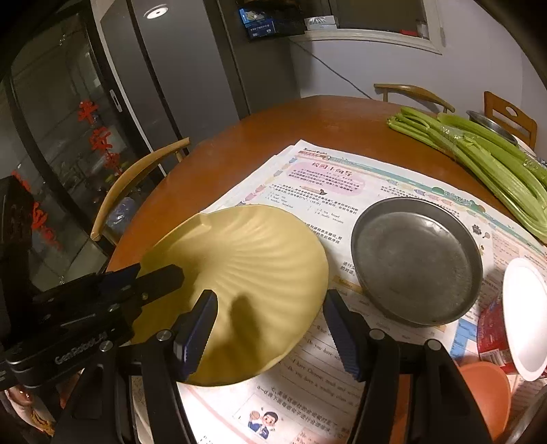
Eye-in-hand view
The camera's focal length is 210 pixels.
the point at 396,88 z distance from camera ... 0.80 m
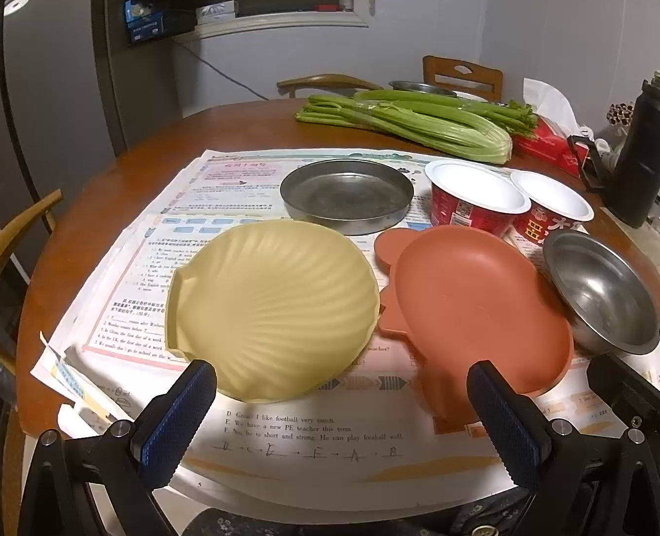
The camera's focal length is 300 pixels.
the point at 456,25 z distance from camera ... 1.08 m
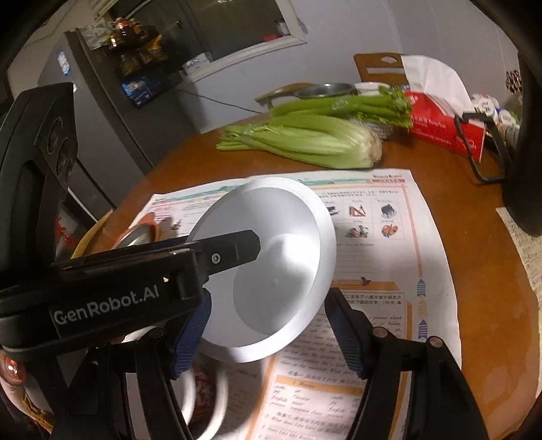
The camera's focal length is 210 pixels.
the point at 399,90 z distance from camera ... 0.20 m
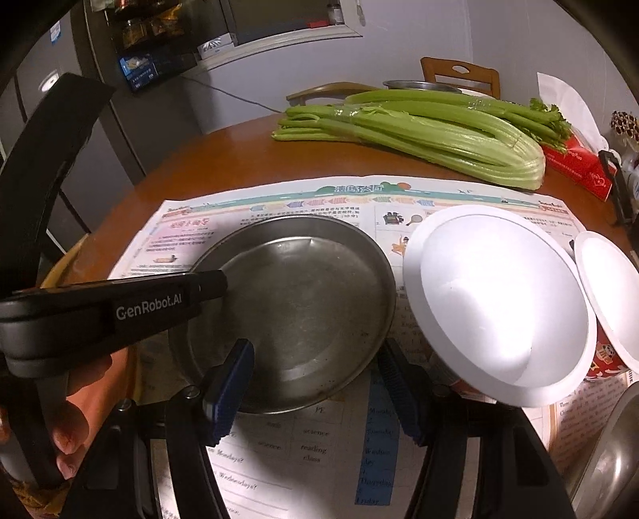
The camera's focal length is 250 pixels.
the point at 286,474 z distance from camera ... 0.09 m
